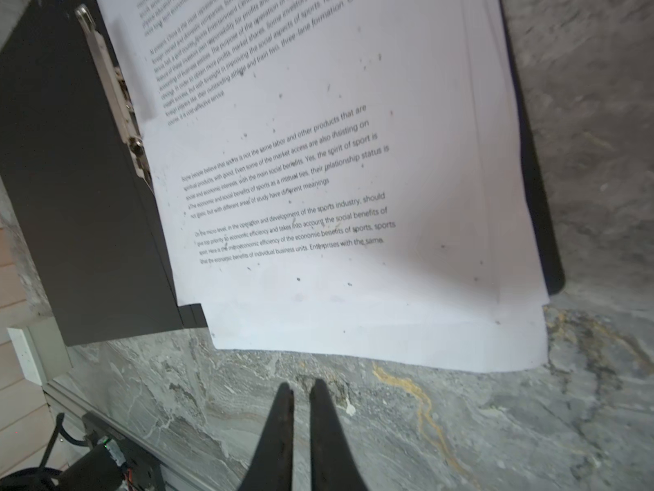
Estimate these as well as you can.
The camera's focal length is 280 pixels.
viewer distance to the spot at pixel x=491, y=314 - 12.9 cm
proximity winner the spot at pixel x=166, y=43 vs the spot at pixel x=399, y=269 - the spot at pixel x=399, y=269
depth at the spot at pixel x=85, y=231 - 26.5 cm
